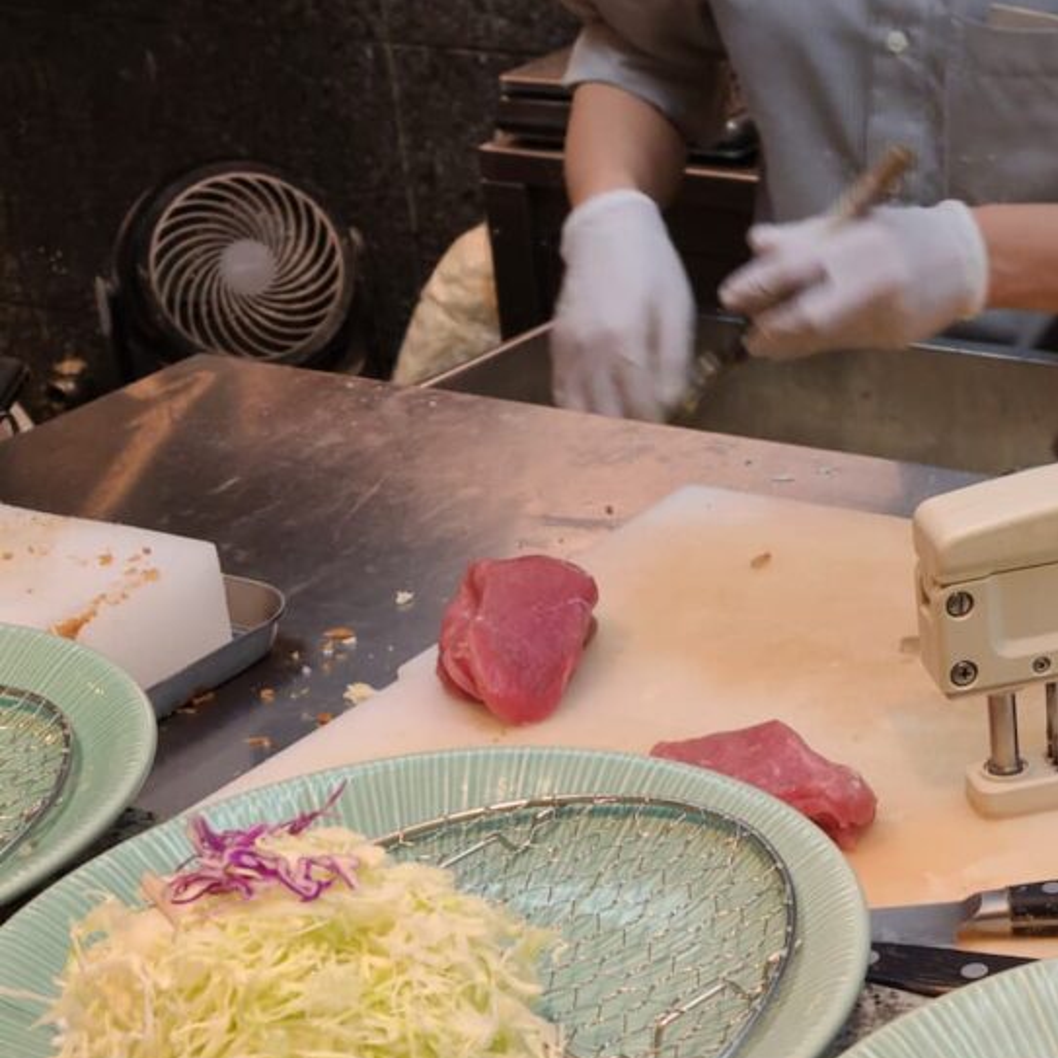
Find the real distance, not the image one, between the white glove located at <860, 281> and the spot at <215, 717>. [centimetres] 40.5 centimetres.
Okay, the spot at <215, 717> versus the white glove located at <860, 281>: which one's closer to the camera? The spot at <215, 717>.
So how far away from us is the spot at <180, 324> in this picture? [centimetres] 274.4 centimetres.
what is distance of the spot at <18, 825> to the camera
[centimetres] 137.1 centimetres.
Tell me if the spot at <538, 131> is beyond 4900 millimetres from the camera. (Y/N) N.
